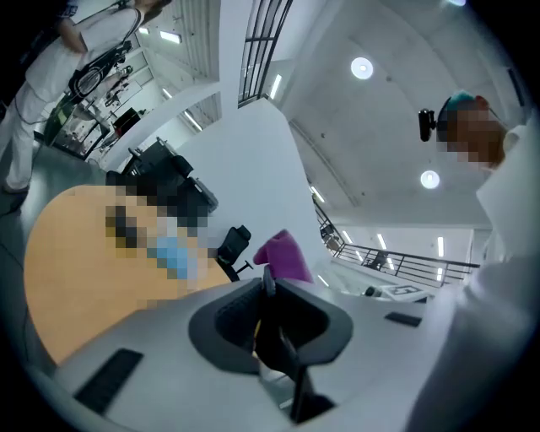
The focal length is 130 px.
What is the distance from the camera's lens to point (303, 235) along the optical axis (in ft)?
8.804

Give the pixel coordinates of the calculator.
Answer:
[285,359]

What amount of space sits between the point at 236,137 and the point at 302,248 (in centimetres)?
277.4

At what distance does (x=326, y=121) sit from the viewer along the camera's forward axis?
4177mm

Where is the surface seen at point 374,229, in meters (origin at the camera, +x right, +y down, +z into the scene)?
(5.365, 0.782, 5.316)

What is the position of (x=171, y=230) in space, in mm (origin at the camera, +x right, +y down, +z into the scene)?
(-525, 89, 593)

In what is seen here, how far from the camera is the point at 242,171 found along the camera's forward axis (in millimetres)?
2395

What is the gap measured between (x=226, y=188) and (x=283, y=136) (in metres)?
1.760

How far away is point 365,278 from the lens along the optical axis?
2910mm

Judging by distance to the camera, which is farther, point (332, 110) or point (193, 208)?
point (332, 110)

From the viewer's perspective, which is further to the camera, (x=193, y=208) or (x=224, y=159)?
(x=224, y=159)

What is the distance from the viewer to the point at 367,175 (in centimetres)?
435.4

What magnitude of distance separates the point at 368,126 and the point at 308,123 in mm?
2545

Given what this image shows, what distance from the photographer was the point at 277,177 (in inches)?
100.77

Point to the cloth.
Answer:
(287, 256)

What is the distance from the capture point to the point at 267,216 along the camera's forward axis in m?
2.492

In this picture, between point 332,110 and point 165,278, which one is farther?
point 332,110

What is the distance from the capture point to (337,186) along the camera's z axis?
5.900 metres

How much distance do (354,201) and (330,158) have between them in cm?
248.5
